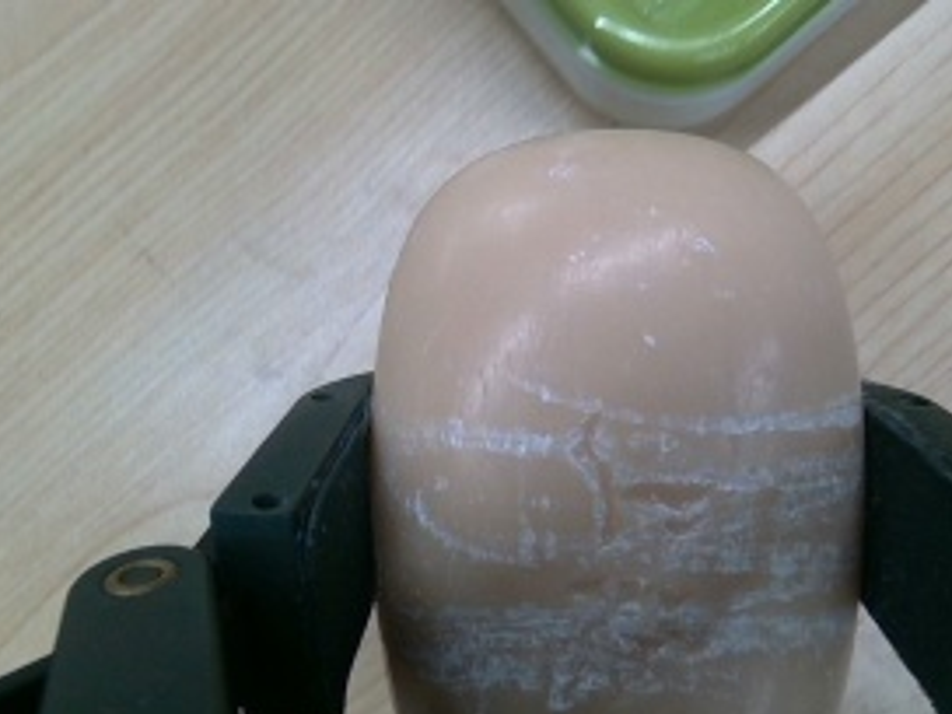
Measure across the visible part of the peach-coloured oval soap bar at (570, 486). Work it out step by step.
Actual size ~ 4.8 cm
Edges: (376, 486), (859, 486)
Size in pixels = 859 - 376 = 483 px
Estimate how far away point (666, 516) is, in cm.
6.9
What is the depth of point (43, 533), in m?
0.168
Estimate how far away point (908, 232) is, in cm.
15.2
